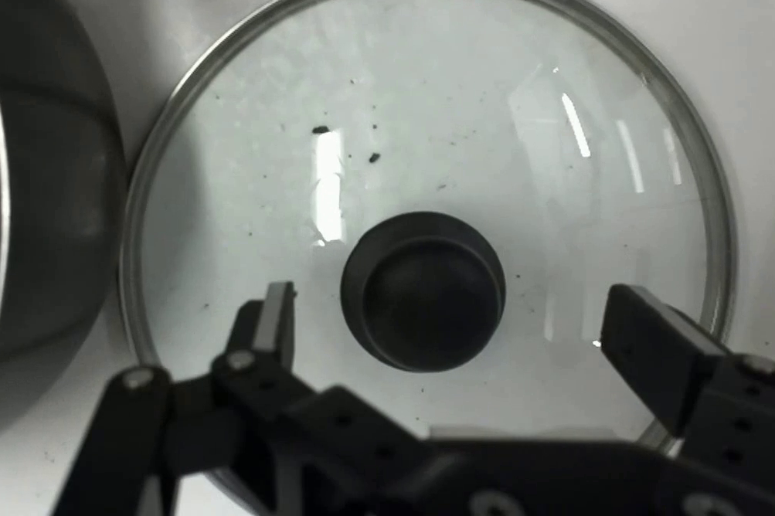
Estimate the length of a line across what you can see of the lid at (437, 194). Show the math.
True size ≈ 24.5 cm
Opposite edges: (154, 130), (732, 262)
Size in the image = √((732 - 154)² + (262 - 130)²) = 593 px
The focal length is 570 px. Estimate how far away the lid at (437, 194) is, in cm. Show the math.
Distance = focal length × true size / size in the image = 570 × 24.5 / 593 = 23.5 cm
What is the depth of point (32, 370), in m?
0.168
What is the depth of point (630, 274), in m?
0.235
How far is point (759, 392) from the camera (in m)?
0.108
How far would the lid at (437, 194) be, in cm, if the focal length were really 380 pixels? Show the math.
Distance = focal length × true size / size in the image = 380 × 24.5 / 593 = 15.7 cm
